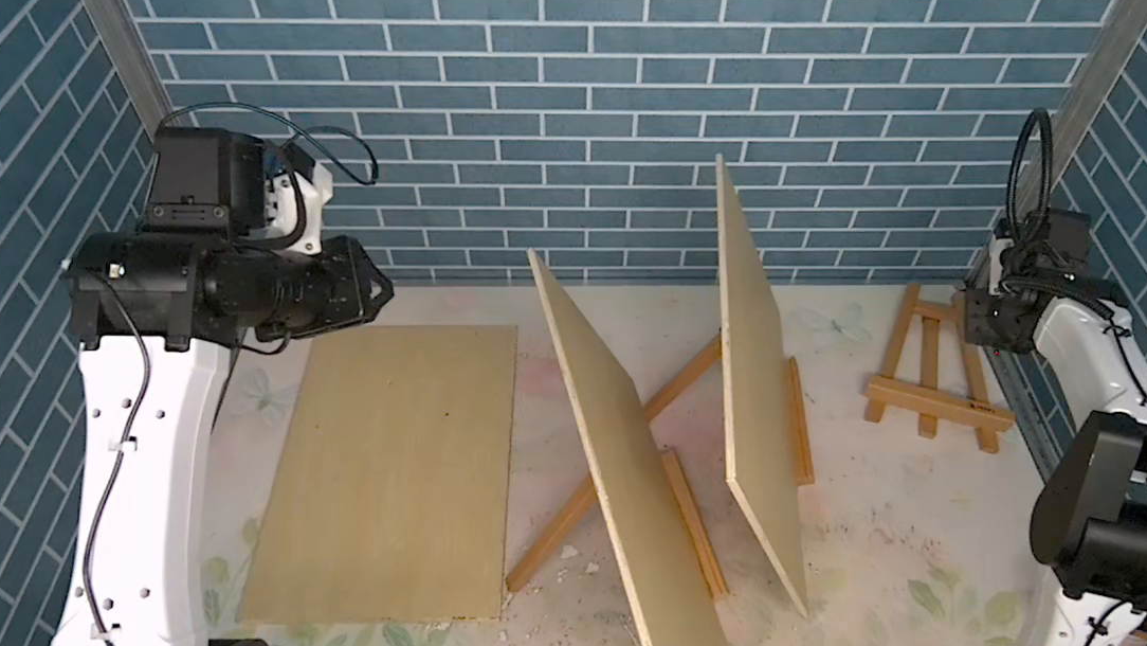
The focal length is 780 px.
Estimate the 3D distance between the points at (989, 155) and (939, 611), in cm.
63.0
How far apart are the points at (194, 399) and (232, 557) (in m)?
0.582
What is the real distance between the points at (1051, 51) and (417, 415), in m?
0.949
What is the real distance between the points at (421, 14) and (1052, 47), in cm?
78.3
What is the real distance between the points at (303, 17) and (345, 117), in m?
0.143
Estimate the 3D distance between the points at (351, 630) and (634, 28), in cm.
78.2
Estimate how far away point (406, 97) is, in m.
1.018
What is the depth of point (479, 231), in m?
1.193
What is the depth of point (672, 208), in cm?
116.3
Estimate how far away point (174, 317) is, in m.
0.424
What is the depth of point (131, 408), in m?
0.417
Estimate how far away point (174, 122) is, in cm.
102.9
